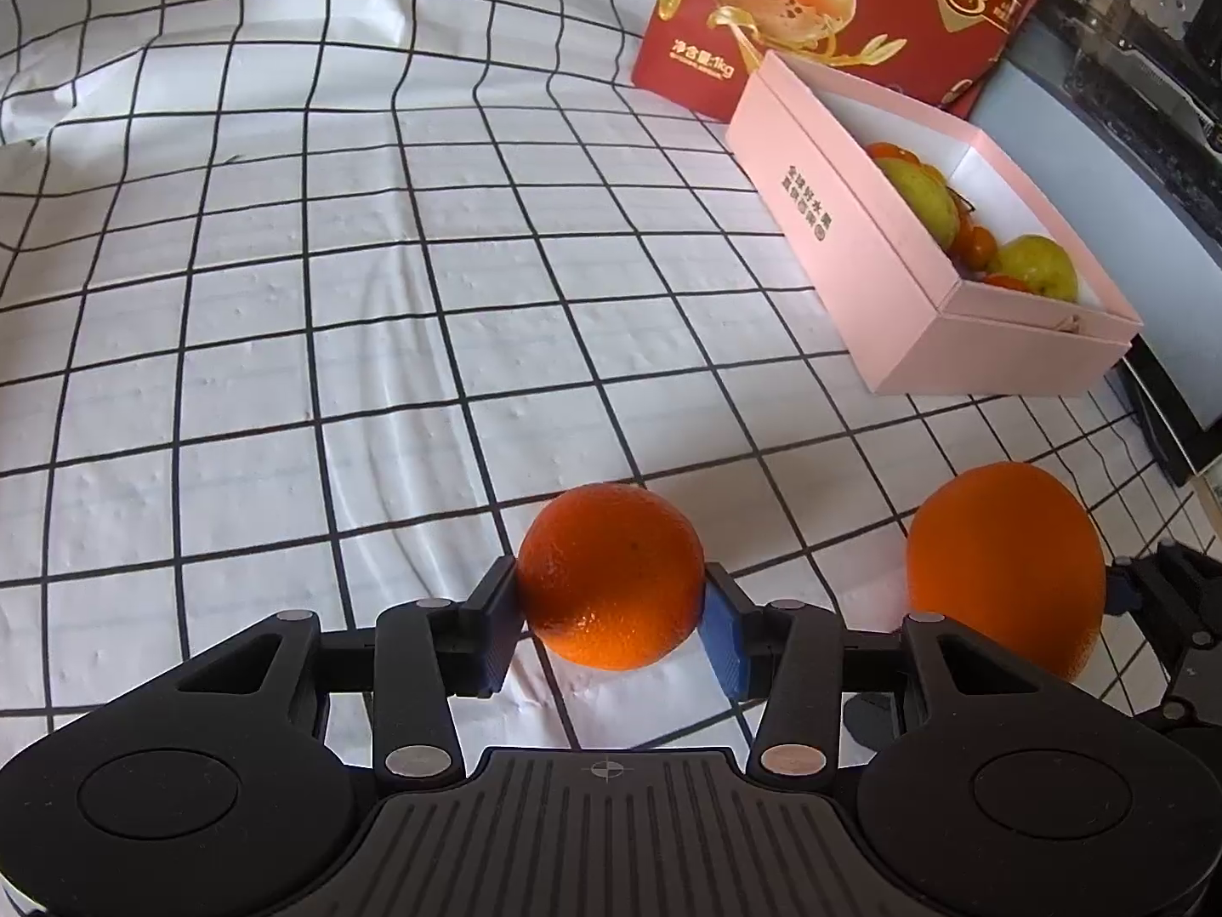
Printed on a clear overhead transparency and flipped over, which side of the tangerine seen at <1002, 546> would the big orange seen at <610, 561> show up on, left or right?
right
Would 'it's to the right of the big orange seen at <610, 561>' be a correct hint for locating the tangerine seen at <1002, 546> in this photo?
yes
